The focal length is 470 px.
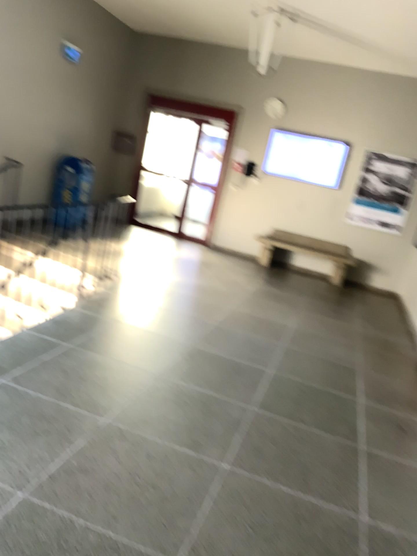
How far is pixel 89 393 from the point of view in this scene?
2758 millimetres

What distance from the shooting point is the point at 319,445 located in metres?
2.74

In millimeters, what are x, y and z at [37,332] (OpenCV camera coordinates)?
(-1263, 409, 3430)

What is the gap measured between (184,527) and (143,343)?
1872mm

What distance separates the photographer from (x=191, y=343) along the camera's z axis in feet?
12.7

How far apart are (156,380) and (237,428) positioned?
66 cm

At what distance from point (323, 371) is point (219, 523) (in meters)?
2.14

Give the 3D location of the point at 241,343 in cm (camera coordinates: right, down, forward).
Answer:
(28, 59, 412)

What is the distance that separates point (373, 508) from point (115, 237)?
337 cm

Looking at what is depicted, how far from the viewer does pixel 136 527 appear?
6.08 feet

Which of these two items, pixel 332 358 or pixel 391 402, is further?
pixel 332 358

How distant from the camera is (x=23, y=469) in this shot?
80.5 inches

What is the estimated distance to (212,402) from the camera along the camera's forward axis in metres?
2.97

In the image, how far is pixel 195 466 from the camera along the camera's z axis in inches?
90.7

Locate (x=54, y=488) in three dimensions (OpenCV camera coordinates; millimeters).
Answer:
(-652, 892, 1970)

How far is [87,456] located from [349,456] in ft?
4.86

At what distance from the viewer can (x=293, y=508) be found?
217cm

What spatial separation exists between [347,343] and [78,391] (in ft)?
9.77

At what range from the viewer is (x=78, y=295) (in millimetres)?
4348
